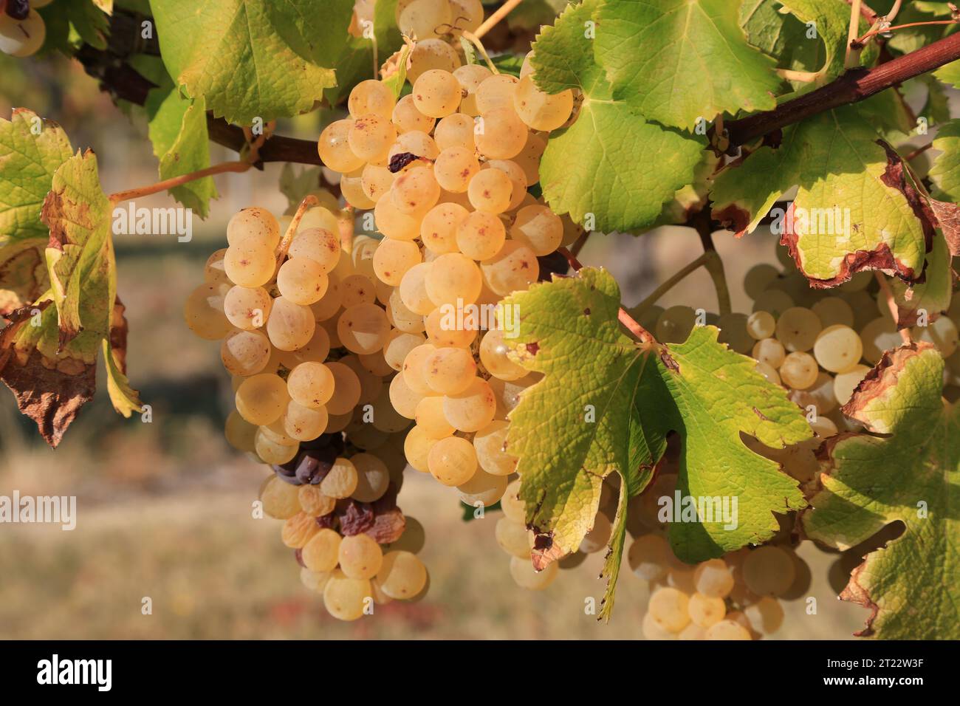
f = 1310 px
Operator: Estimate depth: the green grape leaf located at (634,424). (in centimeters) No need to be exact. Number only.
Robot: 38
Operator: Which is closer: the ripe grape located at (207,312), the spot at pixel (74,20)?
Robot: ripe grape located at (207,312)
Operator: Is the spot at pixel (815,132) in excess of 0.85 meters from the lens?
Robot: No
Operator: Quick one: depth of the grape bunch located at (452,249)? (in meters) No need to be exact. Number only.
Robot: 0.37
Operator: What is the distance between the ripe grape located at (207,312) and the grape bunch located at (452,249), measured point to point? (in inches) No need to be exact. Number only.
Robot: 3
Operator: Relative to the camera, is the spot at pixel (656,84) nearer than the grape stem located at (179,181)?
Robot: Yes
